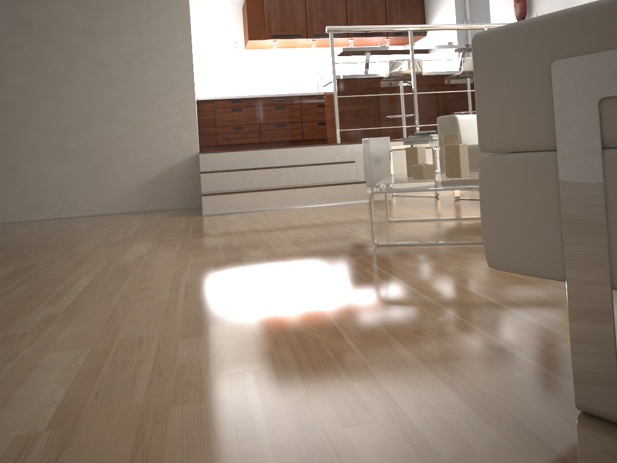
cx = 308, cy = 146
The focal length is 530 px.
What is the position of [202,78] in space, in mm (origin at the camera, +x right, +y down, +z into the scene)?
(-1600, -1043, 7986)

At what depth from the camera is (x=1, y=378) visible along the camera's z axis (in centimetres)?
102

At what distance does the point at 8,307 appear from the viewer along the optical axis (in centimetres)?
155

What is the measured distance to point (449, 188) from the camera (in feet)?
6.74

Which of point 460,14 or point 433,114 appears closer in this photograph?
point 433,114

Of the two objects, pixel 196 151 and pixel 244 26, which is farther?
pixel 244 26

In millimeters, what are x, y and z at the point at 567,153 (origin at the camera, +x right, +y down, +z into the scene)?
(363, 9, 740)

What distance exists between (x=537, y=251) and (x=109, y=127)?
4.02m

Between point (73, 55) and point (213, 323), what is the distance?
360cm

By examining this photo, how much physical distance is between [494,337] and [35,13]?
169 inches

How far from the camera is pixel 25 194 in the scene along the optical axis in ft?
13.6

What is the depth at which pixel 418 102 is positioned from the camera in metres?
6.19

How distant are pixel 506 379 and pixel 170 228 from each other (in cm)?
251

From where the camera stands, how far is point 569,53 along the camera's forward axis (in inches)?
28.9

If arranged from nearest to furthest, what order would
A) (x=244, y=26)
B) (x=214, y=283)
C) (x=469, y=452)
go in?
(x=469, y=452), (x=214, y=283), (x=244, y=26)

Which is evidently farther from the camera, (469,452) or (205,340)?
(205,340)

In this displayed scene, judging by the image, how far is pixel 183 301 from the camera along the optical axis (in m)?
1.49

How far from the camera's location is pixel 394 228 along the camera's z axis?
2.56 meters

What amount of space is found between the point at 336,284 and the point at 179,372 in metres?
0.66

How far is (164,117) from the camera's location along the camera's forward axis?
4.37 meters

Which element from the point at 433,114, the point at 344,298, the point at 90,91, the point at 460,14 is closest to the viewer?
the point at 344,298

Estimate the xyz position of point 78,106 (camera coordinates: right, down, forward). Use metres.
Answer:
(-1.85, -0.33, 4.24)

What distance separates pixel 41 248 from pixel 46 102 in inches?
75.1
